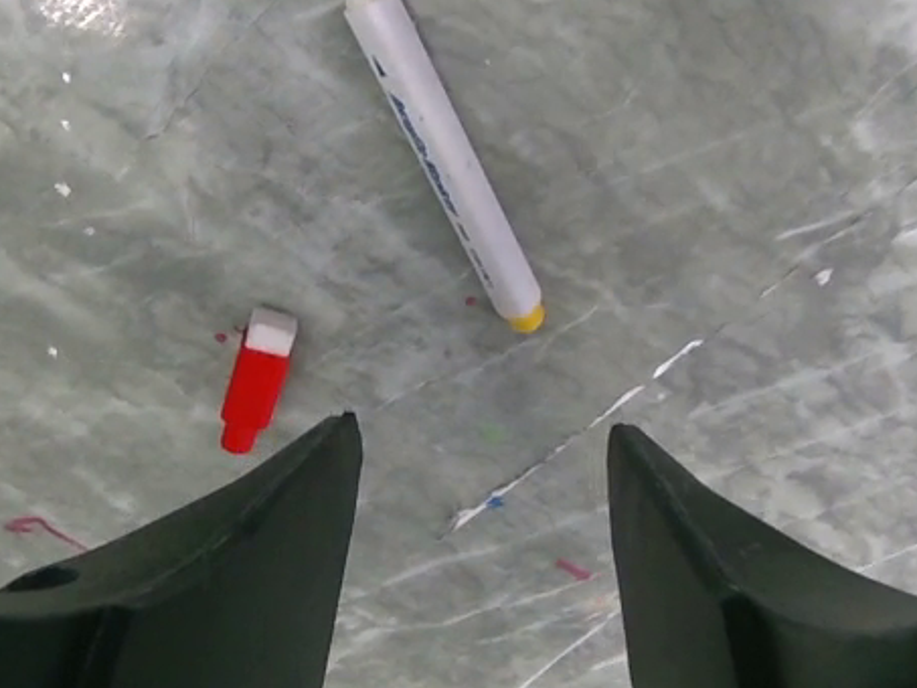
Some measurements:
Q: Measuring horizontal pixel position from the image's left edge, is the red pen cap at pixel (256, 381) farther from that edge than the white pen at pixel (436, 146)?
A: no
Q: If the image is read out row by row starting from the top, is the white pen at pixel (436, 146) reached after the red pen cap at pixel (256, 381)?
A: no
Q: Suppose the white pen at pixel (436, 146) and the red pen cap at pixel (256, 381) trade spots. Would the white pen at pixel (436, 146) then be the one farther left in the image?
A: yes
